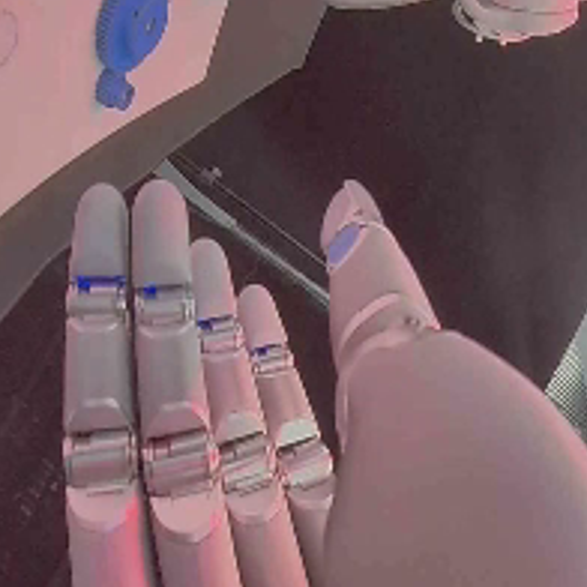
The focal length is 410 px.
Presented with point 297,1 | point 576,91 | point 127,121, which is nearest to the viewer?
point 127,121

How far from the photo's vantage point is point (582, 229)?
97.5cm

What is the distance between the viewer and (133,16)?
233 millimetres

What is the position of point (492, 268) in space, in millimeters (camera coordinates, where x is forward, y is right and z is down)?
(1027, 542, -67)

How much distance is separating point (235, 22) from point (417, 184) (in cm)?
69.2

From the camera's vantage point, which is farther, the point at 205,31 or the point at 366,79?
the point at 366,79

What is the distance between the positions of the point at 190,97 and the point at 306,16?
0.338 meters

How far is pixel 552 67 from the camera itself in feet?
2.893

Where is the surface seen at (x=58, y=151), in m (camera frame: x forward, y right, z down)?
(0.253, -0.160, -0.079)

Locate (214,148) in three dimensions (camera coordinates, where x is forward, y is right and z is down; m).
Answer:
(1.035, -0.209, -0.298)

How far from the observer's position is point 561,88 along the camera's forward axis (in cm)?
89.1

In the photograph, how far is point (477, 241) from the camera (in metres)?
1.014

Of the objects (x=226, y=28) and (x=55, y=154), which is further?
(x=226, y=28)

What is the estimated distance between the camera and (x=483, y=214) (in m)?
0.995

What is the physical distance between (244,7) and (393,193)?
675mm

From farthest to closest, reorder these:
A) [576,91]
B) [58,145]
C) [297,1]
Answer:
[576,91], [297,1], [58,145]

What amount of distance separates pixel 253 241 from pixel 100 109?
77.6cm

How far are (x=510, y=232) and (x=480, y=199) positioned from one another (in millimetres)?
118

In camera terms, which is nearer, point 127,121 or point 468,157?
point 127,121

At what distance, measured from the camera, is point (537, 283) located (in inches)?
40.37

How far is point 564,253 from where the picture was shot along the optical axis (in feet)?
3.272

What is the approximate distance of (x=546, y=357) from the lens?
3.534ft

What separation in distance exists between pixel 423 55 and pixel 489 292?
54.3 centimetres
